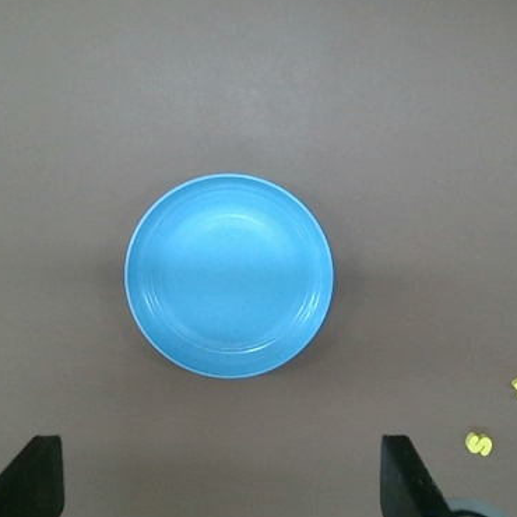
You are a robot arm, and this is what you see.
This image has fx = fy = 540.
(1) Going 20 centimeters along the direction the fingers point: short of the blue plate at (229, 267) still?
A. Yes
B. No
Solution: A.
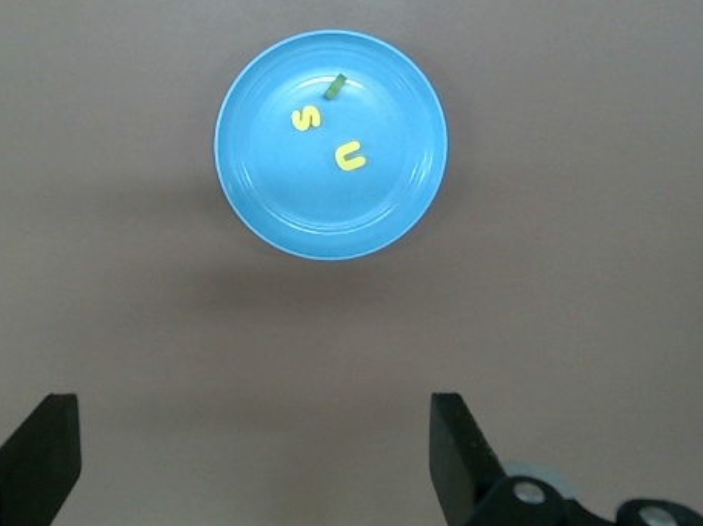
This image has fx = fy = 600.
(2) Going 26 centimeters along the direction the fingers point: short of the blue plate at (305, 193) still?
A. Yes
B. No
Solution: A.
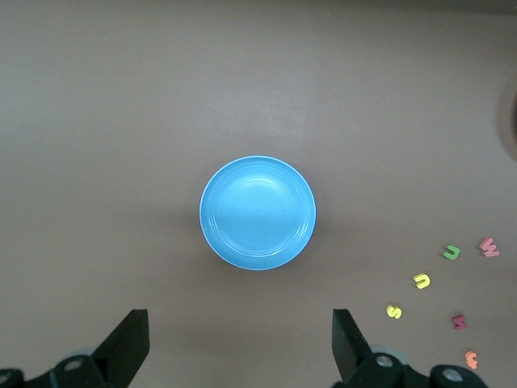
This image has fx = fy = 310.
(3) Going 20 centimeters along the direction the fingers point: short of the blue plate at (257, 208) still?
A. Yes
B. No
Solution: A.
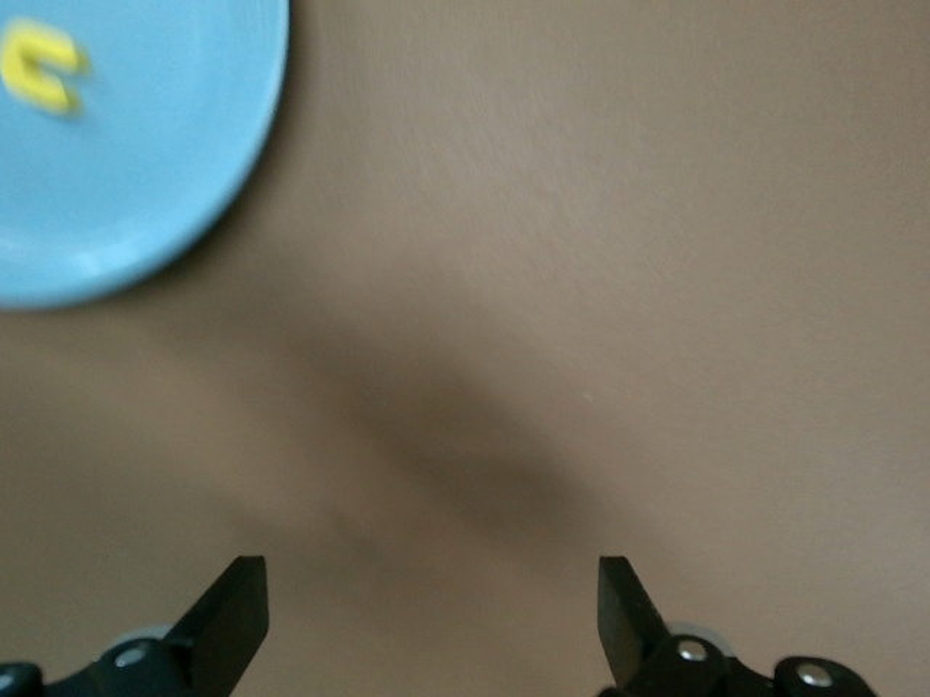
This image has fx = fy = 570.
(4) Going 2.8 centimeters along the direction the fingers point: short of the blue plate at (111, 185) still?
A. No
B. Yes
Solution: B.
